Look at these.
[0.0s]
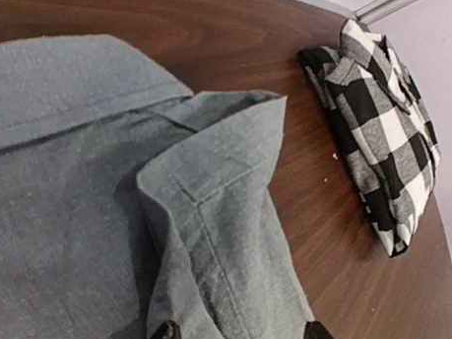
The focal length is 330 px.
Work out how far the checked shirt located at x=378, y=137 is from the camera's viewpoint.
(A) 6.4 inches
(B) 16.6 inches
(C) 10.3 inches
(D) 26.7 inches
(C)
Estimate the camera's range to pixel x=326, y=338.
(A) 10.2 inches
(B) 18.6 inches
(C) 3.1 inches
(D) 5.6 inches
(C)
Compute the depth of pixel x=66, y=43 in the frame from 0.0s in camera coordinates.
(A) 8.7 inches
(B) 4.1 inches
(B)
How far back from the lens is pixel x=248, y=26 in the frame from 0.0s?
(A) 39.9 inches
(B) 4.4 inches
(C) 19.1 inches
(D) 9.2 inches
(D)
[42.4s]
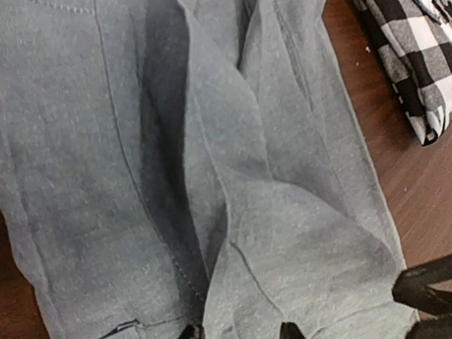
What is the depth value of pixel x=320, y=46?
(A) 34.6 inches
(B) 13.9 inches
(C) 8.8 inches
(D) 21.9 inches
(C)
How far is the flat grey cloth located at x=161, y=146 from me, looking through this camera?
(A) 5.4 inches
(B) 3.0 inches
(A)
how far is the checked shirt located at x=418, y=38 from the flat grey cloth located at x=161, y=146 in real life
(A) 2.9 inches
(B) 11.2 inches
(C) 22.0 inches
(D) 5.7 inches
(B)
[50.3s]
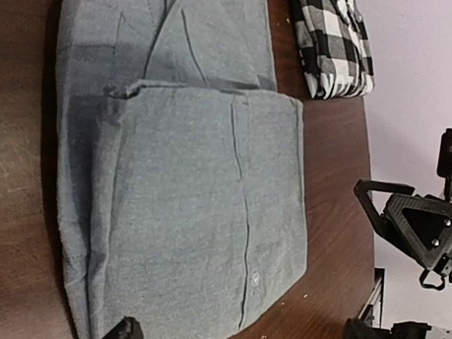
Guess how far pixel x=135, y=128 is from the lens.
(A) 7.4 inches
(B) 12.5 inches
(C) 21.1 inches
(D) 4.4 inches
(A)
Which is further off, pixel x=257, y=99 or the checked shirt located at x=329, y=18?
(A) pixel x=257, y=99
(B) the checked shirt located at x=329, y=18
(B)
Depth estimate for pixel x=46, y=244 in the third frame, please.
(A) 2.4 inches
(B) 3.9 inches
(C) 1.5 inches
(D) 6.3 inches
(D)
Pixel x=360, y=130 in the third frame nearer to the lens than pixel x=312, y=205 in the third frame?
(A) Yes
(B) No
(B)
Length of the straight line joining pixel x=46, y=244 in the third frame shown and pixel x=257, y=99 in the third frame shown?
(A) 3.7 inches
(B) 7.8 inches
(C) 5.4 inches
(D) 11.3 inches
(B)
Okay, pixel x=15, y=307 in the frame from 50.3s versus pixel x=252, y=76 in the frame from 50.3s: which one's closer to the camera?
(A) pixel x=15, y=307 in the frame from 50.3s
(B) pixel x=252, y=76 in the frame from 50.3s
(A)
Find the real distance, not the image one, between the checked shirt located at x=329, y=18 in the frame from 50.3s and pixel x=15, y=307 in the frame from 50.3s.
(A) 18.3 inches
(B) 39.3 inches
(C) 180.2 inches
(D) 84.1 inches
(A)
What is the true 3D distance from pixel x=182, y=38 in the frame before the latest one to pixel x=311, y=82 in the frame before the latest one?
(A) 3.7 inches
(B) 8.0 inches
(A)
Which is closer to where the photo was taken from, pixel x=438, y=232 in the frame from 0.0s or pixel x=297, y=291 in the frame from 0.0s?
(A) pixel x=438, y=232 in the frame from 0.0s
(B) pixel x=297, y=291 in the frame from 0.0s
(B)
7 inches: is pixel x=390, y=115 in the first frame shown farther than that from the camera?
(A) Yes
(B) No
(A)
